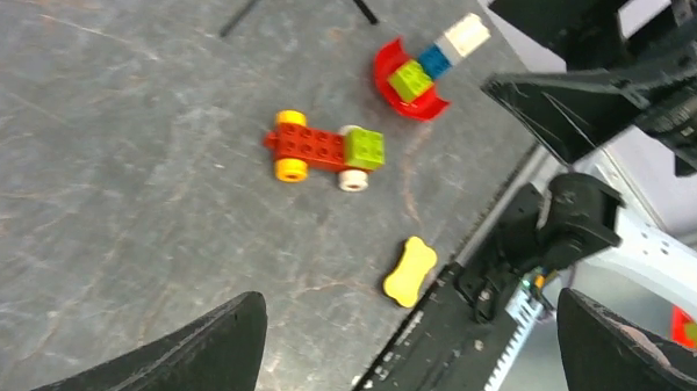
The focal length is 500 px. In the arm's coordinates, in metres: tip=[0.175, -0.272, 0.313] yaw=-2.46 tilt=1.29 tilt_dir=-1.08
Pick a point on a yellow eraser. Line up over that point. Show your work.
Yellow eraser: at (419, 259)
Where the gripper would land: (202, 375)
Offset right in the picture ≈ 0.192 m
Offset up in the picture ≈ 0.120 m
Picture right, in the arm's axes = (cos(yaw), sin(yaw)) = (cos(-2.46), sin(-2.46)) = (-0.777, -0.630)
Picture up, in the arm's axes = (-sin(yaw), cos(yaw)) = (0.630, -0.777)
Move = offset right × picture right + offset up × picture up = 0.192 × (-0.777, -0.630) + 0.120 × (0.630, -0.777) = (-0.074, -0.214) m
Goal = tip + move = (0.175, -0.272) + (-0.074, -0.214) = (0.101, -0.486) m
Length of the move = √((-0.074)² + (-0.214)²) = 0.226 m
Lined up before moving (within 0.02 m)? 0.226 ≥ 0.02, so no
